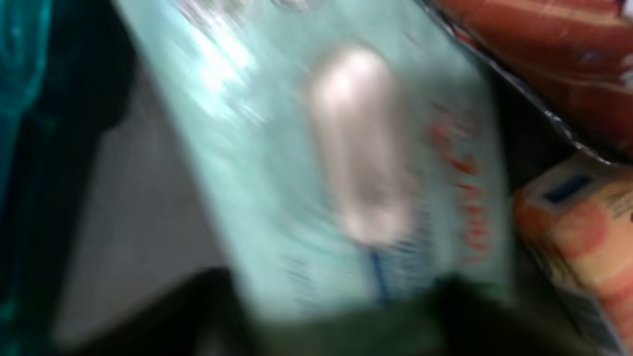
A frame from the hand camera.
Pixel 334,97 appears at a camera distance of 8 centimetres.
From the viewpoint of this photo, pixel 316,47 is 8 centimetres away.
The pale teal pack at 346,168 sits 8 centimetres from the camera.
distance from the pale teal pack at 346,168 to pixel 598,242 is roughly 7 centimetres
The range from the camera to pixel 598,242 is 8 centimetres.
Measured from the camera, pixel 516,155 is 10 centimetres away.
